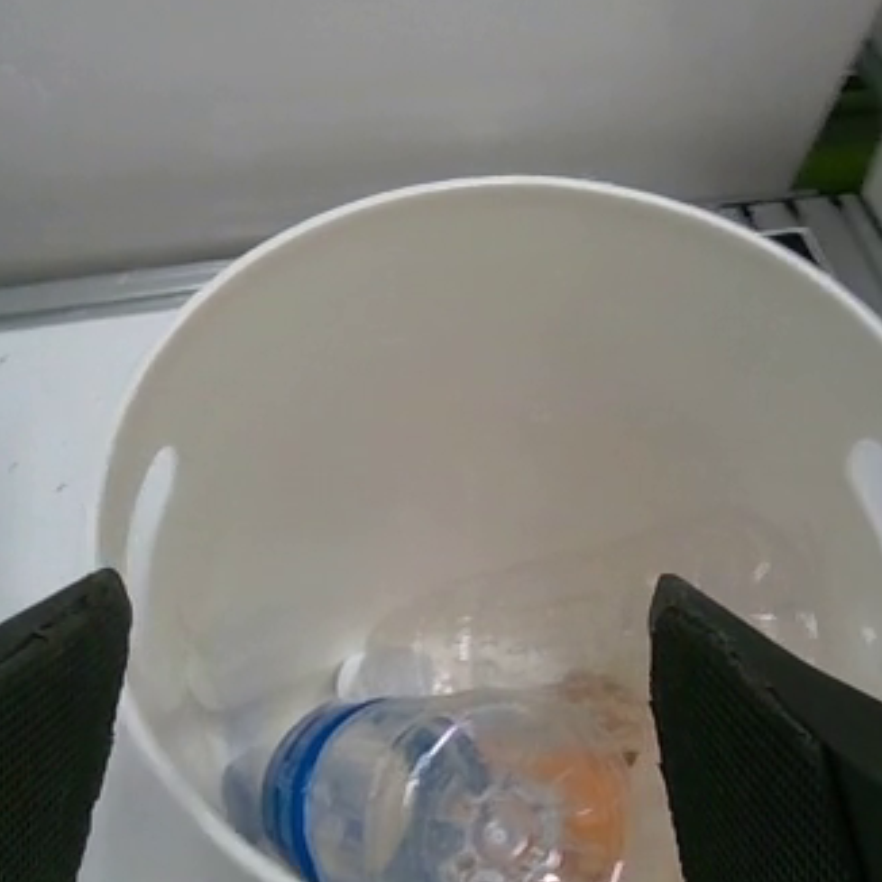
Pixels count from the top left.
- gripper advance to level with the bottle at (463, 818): 49 millimeters
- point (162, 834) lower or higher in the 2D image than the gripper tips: lower
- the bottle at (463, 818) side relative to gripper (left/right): right
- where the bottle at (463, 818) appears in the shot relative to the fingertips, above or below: below
